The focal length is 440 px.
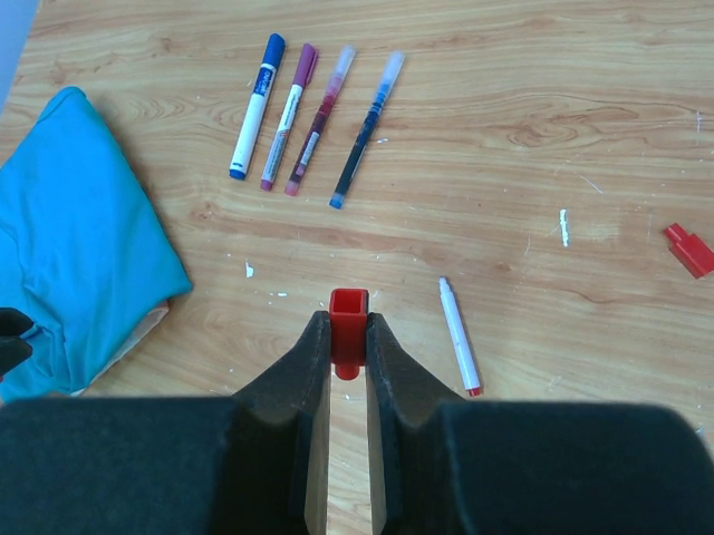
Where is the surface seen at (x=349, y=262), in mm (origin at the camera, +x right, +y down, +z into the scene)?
(-3, -2, 346)

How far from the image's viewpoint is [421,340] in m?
0.312

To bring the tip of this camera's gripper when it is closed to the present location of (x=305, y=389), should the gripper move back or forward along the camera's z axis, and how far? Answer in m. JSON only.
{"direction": "back", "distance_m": 0.066}

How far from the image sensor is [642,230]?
0.272 m

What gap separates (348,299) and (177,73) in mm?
444

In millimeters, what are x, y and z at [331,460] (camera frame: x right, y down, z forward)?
(-16, 144, 318)

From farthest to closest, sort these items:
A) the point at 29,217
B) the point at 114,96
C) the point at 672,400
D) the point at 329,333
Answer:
1. the point at 114,96
2. the point at 29,217
3. the point at 672,400
4. the point at 329,333

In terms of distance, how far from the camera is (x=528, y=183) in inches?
12.03

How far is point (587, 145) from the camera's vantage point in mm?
295

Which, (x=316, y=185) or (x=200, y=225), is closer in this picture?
(x=316, y=185)

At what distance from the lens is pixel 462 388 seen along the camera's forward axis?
294 millimetres

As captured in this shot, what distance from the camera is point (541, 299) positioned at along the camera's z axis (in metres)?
0.287

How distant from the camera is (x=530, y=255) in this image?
0.295m

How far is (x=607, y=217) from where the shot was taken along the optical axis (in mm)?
282

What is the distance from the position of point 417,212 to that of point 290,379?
10.23 inches

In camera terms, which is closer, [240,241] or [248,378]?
[248,378]

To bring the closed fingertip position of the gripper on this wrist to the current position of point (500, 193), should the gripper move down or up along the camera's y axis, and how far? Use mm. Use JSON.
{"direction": "up", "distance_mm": 71}

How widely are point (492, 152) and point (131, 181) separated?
0.347m

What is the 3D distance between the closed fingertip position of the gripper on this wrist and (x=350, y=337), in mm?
15

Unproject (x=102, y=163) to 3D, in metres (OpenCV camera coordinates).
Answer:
(-0.259, -0.105, 0.443)

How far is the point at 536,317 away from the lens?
286 mm

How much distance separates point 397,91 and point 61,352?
392 mm

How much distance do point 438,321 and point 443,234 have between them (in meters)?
0.064

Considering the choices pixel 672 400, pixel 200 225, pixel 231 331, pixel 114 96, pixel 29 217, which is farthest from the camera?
pixel 114 96

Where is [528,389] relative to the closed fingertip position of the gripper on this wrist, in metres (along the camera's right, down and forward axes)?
(0.119, 0.061, 0.130)

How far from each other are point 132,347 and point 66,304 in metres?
0.089

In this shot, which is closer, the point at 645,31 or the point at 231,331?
the point at 645,31
